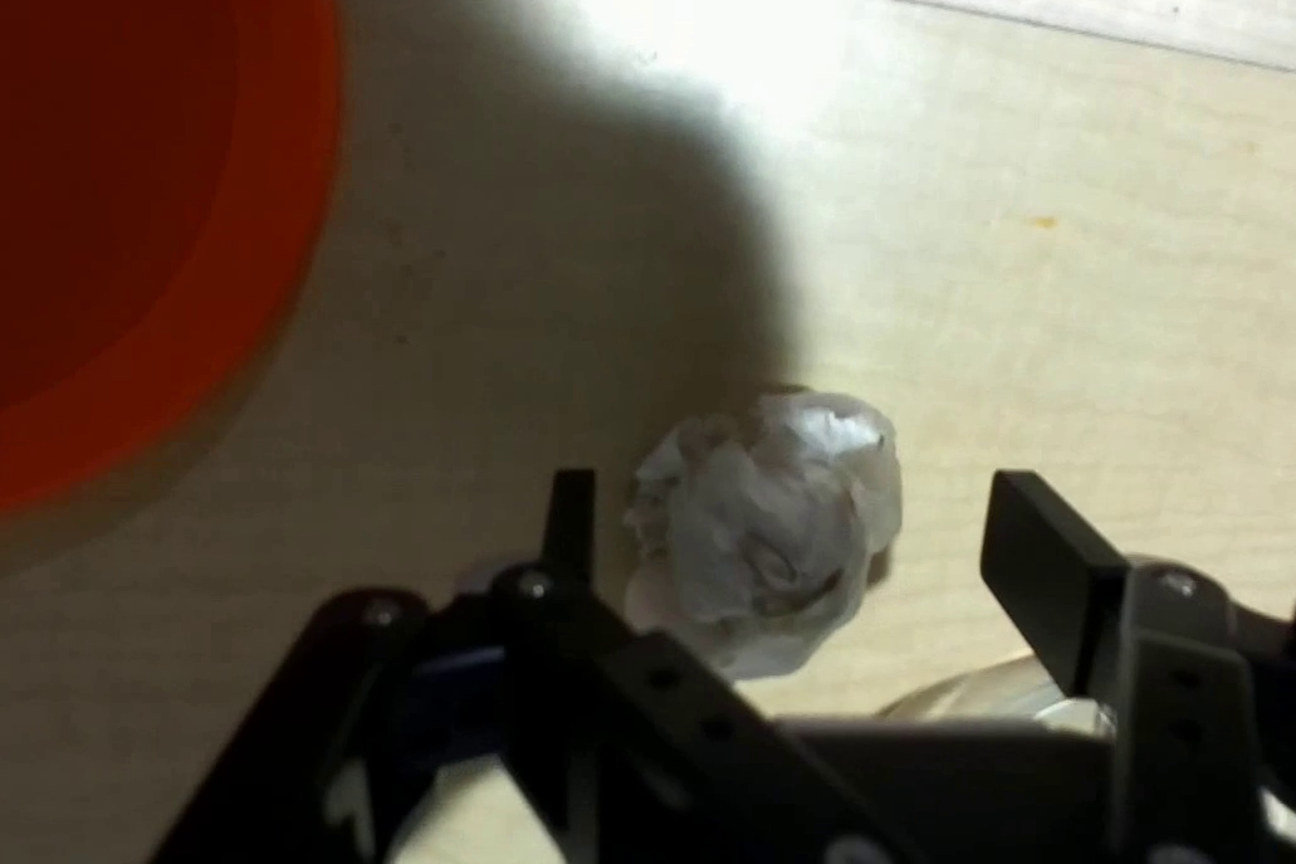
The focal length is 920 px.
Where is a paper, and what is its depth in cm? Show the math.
Location: (771, 538)
Edge pixels: (762, 394), (766, 678)
Apparent size = √((766 - 762)² + (678 - 394)²) = 284 px
True size ≈ 5.5 cm
Distance from the camera = focal length × true size / apparent size = 920 × 5.5 / 284 = 17.8 cm
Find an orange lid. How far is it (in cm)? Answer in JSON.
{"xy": [49, 211], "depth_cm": 15.0}
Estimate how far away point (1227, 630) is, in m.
0.110
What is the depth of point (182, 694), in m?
0.181
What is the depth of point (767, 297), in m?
0.182
